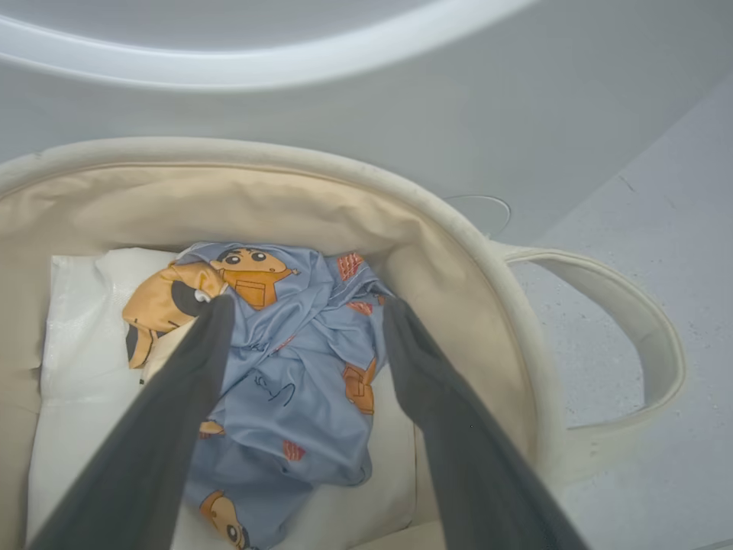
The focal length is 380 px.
[request] what is distance of the point at (672,81) to the camera
A. 9 inches
B. 6 inches
[reply] A
[request] Checking: how far is the point at (352,272) from my camera right now?
A. 28 inches
B. 16 inches
C. 10 inches
[reply] C
[request] how far away is the point at (127,294) from the camera in this shot
A. 9 inches
B. 5 inches
C. 19 inches
[reply] A
